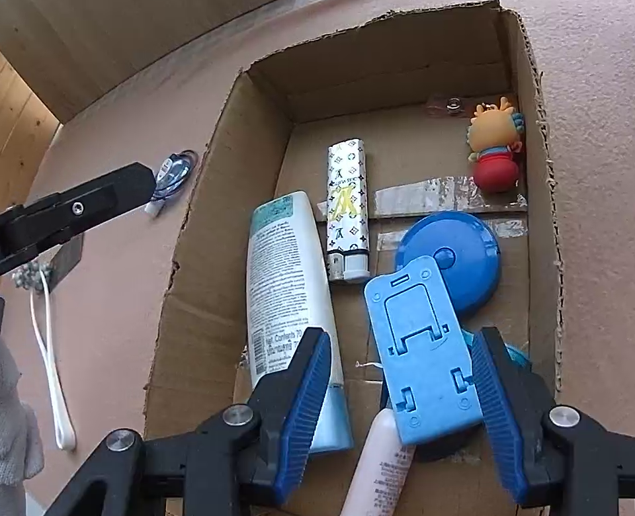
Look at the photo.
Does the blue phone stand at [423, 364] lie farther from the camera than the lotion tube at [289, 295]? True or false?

false

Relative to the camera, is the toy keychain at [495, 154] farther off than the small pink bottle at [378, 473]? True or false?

true

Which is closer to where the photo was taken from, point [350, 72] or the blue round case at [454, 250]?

blue round case at [454, 250]

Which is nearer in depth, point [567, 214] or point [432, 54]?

point [567, 214]

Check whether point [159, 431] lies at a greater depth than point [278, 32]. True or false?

false

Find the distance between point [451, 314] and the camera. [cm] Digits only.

15.8

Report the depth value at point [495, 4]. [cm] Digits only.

15.7

